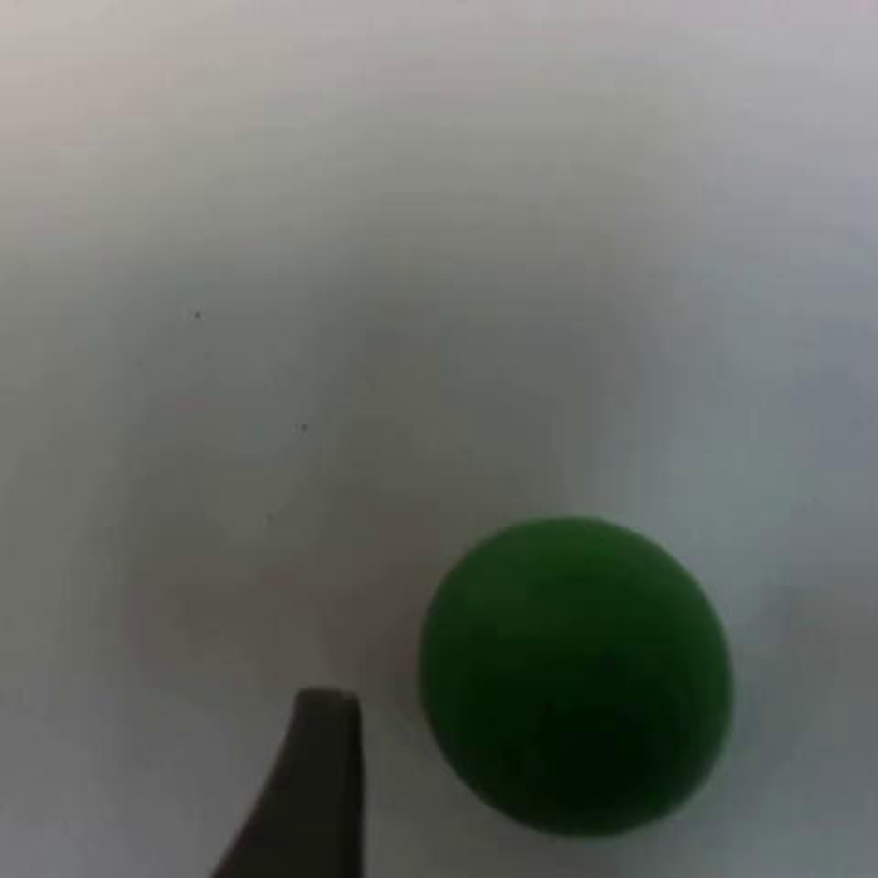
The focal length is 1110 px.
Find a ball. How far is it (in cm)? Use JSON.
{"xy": [571, 679], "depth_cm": 15.0}
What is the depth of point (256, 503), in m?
0.191
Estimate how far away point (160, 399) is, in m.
0.194
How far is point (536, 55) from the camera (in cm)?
19.2
